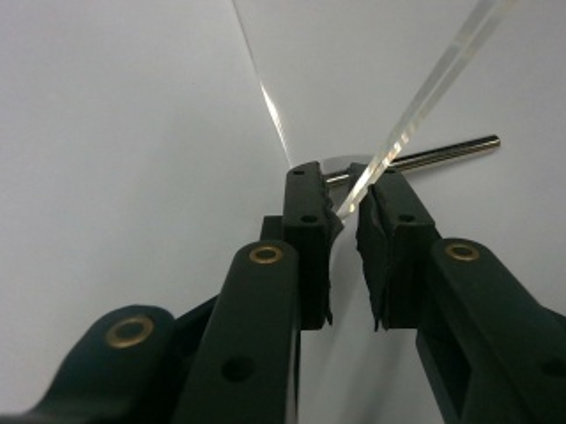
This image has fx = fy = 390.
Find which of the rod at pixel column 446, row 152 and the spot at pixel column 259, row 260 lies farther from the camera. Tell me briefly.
My answer is the rod at pixel column 446, row 152.
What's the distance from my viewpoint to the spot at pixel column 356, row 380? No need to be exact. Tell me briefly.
0.11 meters from the camera.
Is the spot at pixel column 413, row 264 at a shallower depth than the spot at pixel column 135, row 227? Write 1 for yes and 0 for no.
1
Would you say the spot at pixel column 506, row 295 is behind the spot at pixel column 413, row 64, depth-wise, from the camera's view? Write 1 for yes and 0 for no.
0
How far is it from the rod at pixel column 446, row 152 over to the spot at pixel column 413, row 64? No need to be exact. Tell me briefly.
Around 0.04 meters, point to point.
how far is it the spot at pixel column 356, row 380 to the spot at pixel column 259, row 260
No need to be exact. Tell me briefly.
The distance is about 0.06 meters.
